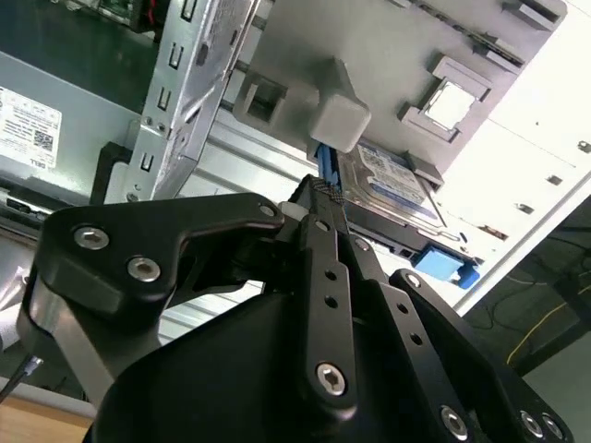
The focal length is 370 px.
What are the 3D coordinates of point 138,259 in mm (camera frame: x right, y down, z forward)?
(-31, 8, 73)

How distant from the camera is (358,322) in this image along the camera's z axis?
0.09 m

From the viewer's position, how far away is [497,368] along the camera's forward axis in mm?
89

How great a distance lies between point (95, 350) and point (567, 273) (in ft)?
5.85

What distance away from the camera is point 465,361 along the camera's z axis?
94mm

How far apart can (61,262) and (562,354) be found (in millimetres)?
2134

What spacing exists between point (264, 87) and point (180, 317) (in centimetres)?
34.3

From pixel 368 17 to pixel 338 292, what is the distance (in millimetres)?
287

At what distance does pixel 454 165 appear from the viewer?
37.7 cm

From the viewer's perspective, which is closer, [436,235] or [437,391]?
[437,391]

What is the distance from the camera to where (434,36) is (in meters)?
0.30

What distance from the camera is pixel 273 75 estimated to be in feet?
1.08

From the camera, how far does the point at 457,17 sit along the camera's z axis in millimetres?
296

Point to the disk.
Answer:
(397, 185)

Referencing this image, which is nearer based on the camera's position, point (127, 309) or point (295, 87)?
point (127, 309)

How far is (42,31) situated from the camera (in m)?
0.29

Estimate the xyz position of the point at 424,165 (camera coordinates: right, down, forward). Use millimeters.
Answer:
(125, -52, 351)

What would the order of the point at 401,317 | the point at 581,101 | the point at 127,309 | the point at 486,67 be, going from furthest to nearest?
the point at 581,101
the point at 486,67
the point at 401,317
the point at 127,309
